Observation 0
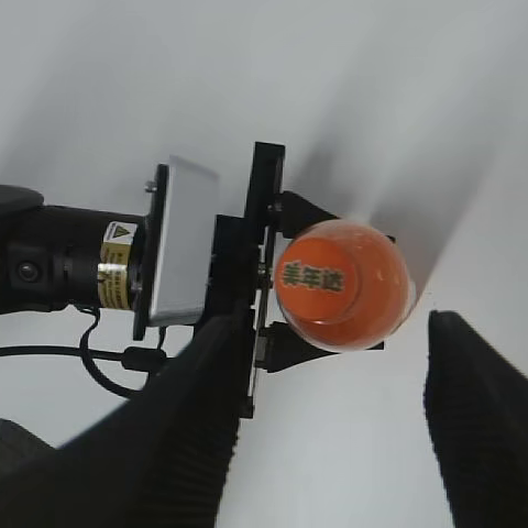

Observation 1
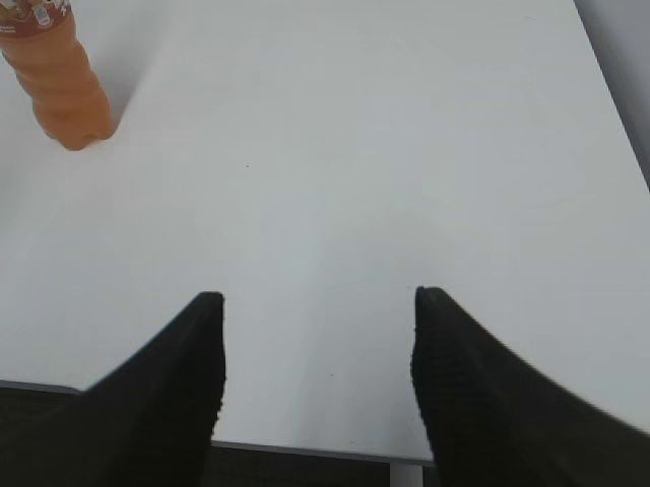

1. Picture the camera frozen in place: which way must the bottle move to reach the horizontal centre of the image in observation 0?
Left.
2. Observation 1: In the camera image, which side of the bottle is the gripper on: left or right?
Right.
